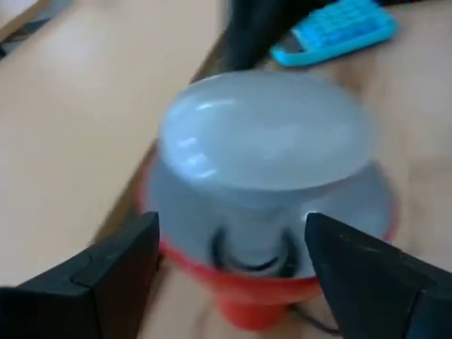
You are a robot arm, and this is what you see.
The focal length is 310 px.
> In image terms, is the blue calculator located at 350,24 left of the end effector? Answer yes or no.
No
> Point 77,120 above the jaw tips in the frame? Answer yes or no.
Yes
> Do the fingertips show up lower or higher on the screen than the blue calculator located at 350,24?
Lower
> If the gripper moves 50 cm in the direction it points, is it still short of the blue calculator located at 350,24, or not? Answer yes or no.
No
